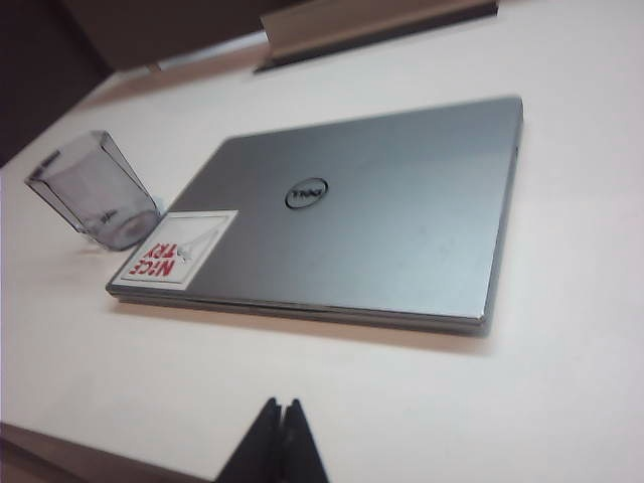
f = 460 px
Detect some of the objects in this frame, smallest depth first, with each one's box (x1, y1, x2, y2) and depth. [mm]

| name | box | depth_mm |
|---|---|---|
| silver laptop | [107, 97, 522, 333] | 328 |
| clear plastic cup | [25, 131, 160, 251] | 422 |

